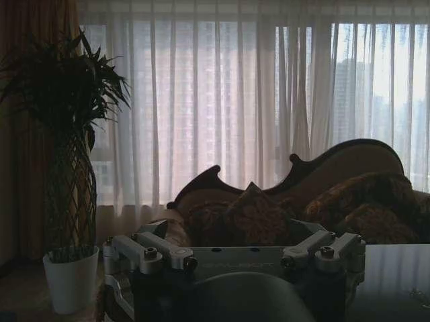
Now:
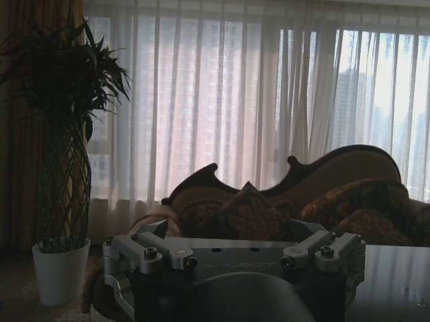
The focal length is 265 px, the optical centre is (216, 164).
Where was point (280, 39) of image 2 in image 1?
[276, 37]
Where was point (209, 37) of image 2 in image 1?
[205, 37]
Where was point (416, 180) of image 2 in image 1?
[419, 169]
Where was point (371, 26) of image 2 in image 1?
[366, 18]
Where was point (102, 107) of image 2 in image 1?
[103, 116]
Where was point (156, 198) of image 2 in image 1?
[161, 202]
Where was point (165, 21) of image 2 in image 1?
[160, 24]
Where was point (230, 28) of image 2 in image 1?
[225, 27]
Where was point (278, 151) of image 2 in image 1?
[279, 148]
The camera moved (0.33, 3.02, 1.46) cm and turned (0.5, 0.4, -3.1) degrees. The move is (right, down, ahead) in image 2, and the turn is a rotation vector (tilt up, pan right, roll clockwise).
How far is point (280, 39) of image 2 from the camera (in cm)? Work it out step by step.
Match in image 1: (276, 37)
Lens distortion: small
Without the rotation = (276, 37) rotated by (-0.5, -0.4, 3.1) degrees = (280, 43)
Shift in y = 43 - 39 = 4 px, too small to triangulate
Depth ≈ 240.1 cm
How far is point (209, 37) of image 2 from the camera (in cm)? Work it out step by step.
Match in image 1: (205, 37)
Lens distortion: small
Without the rotation = (205, 37) rotated by (-0.5, -0.4, 3.1) degrees = (210, 39)
Shift in y = 39 - 37 = 2 px, too small to triangulate
Depth ≈ 237.0 cm
